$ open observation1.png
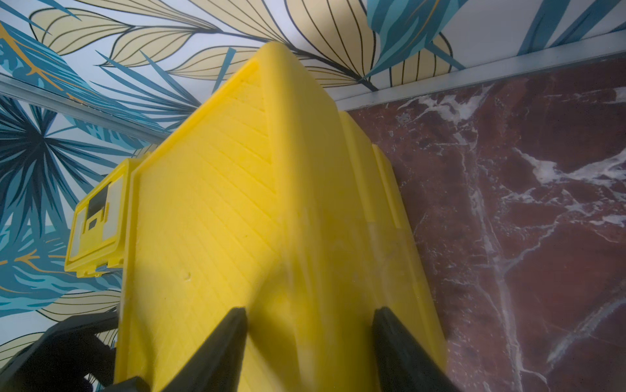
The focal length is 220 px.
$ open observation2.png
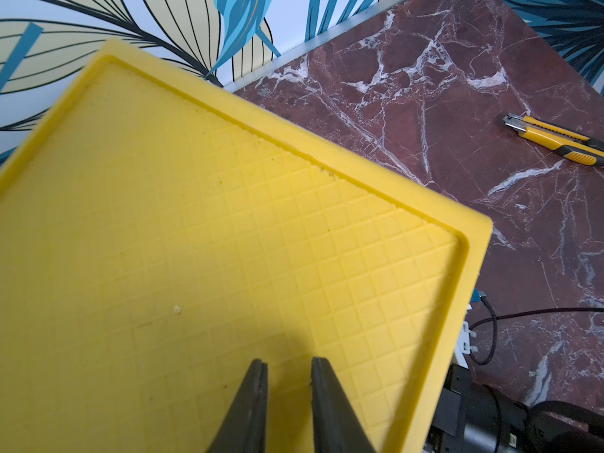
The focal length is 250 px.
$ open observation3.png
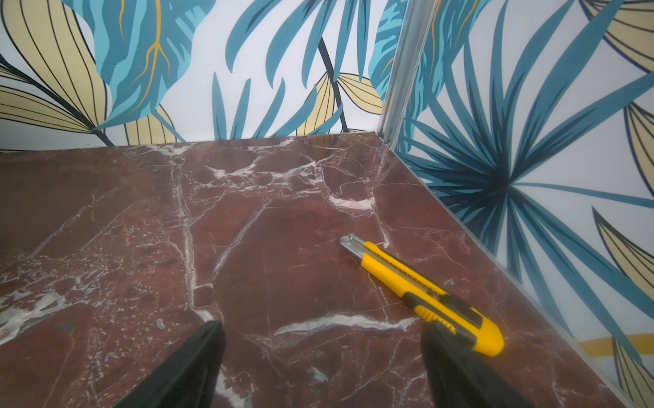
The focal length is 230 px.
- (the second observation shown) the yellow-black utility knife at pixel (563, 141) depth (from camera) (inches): 15
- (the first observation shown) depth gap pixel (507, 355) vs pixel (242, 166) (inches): 4
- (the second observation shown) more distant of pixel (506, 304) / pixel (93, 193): pixel (506, 304)
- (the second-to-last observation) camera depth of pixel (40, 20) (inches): 9
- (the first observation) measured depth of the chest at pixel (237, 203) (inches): 4
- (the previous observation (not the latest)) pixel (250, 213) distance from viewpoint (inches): 4
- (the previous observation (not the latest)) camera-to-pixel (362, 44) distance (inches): 16
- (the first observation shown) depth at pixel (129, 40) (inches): 12
